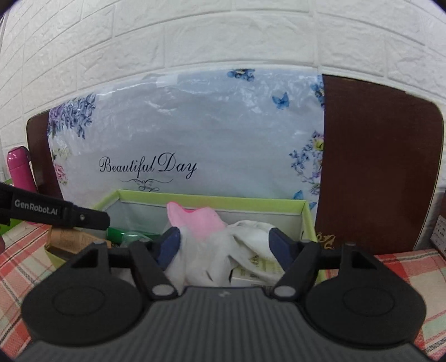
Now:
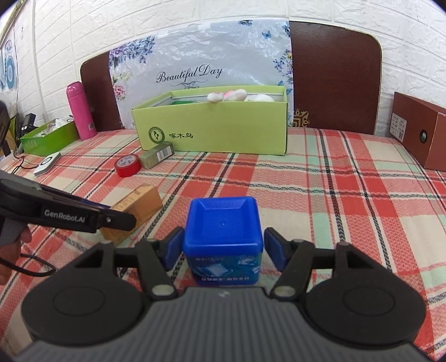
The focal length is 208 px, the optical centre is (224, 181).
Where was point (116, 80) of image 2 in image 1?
[55, 156]
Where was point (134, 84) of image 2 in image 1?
[74, 168]
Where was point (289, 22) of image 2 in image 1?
[322, 78]
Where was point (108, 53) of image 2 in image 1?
[48, 113]
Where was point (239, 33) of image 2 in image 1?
[229, 96]
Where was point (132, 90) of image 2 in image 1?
[74, 176]
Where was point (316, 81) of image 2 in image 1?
[356, 187]
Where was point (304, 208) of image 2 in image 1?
out of view
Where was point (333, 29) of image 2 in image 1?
[387, 92]
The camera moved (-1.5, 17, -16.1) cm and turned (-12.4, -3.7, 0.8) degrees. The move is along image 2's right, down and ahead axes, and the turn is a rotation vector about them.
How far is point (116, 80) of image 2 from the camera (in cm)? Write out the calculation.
Same point in image 1: (55, 156)
Lens distortion: too large to triangulate
Depth by eye ≈ 47.3 cm
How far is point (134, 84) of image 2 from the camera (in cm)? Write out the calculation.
Same point in image 1: (74, 168)
Lens distortion: too large to triangulate
Depth by eye ≈ 47.3 cm
